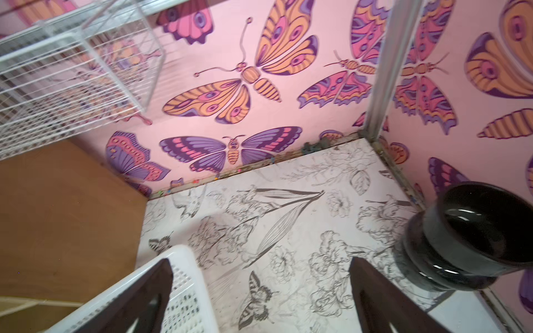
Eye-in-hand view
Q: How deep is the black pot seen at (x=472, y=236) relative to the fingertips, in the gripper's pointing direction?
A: 123 millimeters.
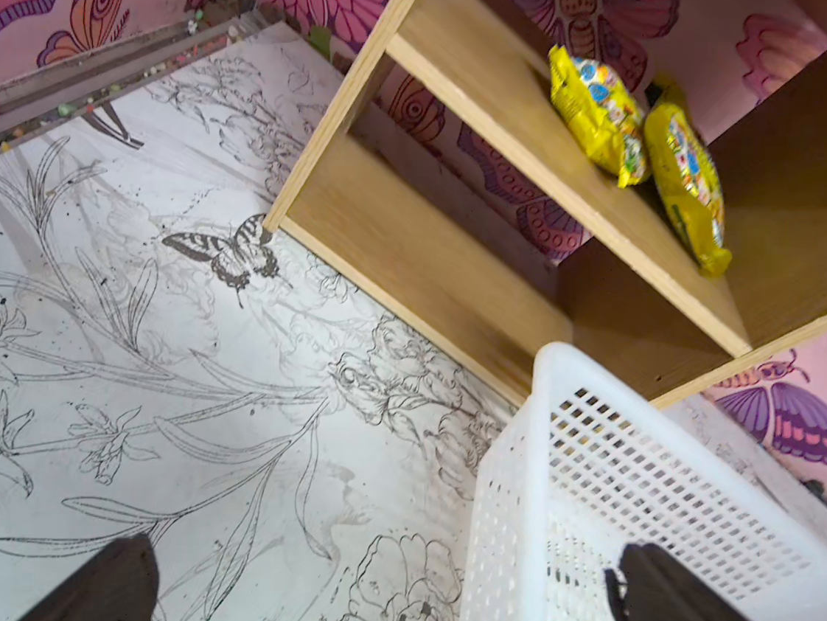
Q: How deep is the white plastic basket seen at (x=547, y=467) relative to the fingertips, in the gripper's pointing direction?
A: 142 millimeters.
